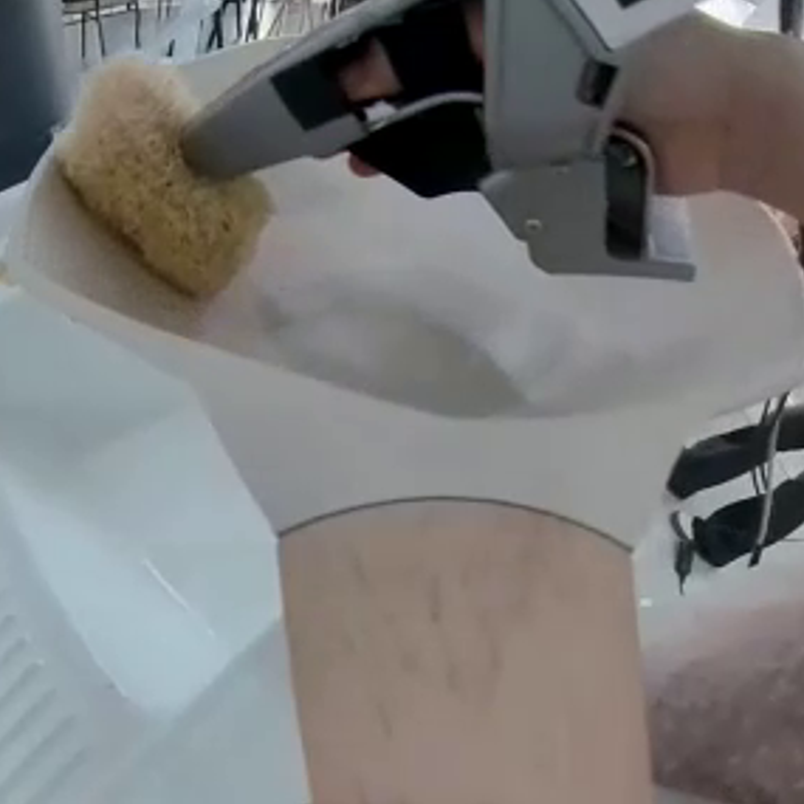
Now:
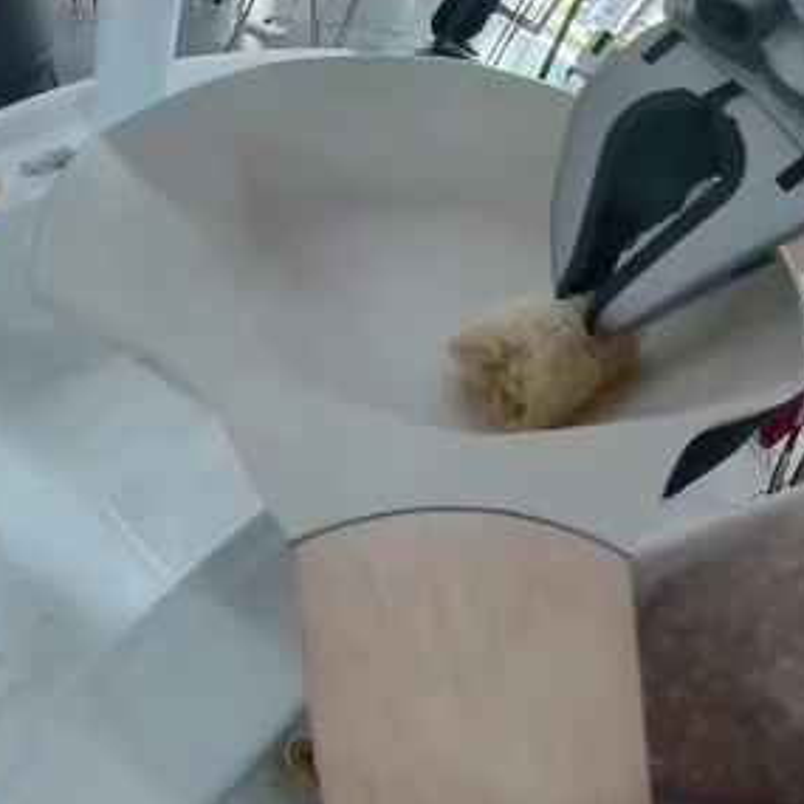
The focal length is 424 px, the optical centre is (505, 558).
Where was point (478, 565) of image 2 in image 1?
moved
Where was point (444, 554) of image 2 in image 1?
moved
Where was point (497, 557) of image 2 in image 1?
moved
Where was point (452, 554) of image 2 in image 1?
moved
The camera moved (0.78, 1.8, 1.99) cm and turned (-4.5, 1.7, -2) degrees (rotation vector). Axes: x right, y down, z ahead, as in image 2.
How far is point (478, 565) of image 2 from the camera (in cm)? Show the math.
Match in image 1: it moved, so can't triangulate
Depth by eye ≈ 6.1 cm
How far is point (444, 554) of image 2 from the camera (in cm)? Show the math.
Match in image 1: it moved, so can't triangulate
Depth by eye ≈ 6.1 cm
